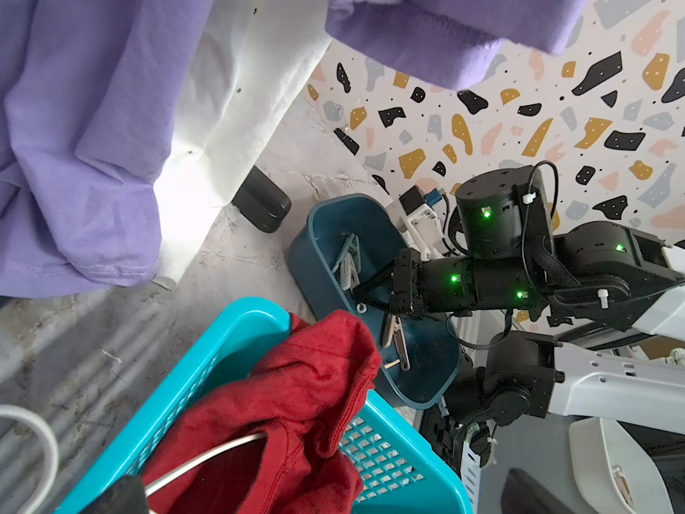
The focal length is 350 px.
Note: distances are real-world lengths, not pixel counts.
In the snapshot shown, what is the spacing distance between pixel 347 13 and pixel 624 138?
1.919 ft

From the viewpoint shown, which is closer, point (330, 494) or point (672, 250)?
point (330, 494)

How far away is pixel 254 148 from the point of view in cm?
31.7

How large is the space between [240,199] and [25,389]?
247 millimetres

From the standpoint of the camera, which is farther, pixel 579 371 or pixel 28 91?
pixel 579 371

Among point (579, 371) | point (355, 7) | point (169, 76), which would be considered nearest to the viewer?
point (355, 7)

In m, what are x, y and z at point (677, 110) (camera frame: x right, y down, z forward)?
(0.454, -0.184, 0.527)

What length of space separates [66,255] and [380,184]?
55.9 cm

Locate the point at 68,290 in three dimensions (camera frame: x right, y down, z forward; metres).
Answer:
(-0.200, 0.024, 0.247)

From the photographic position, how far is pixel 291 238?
44.3 centimetres

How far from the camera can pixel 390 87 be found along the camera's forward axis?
62.2cm

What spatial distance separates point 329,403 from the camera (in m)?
0.255

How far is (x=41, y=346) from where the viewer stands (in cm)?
23.7

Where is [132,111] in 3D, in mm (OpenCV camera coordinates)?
(-111, -71, 189)

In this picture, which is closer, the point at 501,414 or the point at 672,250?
the point at 672,250

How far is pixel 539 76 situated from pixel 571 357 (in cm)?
38.5

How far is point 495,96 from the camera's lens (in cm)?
58.5

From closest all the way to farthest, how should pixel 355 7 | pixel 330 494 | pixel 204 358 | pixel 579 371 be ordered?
pixel 355 7, pixel 204 358, pixel 330 494, pixel 579 371

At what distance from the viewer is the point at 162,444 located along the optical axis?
0.207 metres

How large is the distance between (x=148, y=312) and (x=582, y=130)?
25.04 inches

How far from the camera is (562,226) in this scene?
2.131 ft

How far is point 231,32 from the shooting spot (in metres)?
0.232

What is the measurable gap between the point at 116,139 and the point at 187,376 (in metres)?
0.135
